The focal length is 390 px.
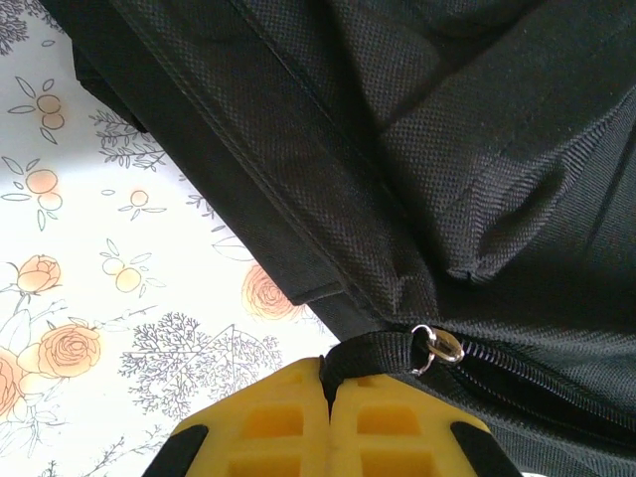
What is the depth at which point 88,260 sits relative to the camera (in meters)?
0.191

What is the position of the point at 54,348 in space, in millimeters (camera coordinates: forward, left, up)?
(187, 130, -53)

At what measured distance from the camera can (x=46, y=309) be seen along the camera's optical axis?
0.185 meters

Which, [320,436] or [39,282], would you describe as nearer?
[320,436]

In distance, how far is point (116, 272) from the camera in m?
0.196

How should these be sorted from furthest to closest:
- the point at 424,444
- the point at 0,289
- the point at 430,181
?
1. the point at 0,289
2. the point at 430,181
3. the point at 424,444

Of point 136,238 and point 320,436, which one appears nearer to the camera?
point 320,436

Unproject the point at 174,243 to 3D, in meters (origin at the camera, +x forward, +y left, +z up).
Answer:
(0.206, 0.078, -0.003)

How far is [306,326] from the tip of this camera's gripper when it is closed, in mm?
141

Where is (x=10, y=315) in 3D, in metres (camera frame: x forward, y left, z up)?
(0.180, 0.146, -0.036)

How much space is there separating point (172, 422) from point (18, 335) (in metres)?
0.087

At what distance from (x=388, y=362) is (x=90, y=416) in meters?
0.186

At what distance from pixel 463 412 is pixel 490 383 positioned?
0.184 ft

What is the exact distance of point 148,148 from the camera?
0.658ft

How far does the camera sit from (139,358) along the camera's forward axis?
20.1cm

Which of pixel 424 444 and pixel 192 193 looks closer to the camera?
pixel 424 444

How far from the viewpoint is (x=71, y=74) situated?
0.613ft

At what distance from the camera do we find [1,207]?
178mm

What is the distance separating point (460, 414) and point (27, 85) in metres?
0.224

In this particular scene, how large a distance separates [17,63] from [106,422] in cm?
18.0

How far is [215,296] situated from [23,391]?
98mm

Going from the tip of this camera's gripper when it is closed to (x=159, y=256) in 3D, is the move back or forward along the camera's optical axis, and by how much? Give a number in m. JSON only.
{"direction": "forward", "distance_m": 0.109}

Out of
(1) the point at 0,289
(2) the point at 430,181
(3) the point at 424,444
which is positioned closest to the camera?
(3) the point at 424,444

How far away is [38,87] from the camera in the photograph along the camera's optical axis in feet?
0.599

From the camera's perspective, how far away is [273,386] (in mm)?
77

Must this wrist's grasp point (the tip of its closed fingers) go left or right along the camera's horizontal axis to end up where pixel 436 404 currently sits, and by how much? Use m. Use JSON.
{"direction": "right", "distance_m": 0.019}

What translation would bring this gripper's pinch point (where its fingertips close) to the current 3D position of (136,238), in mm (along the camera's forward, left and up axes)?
(105, 97, 35)
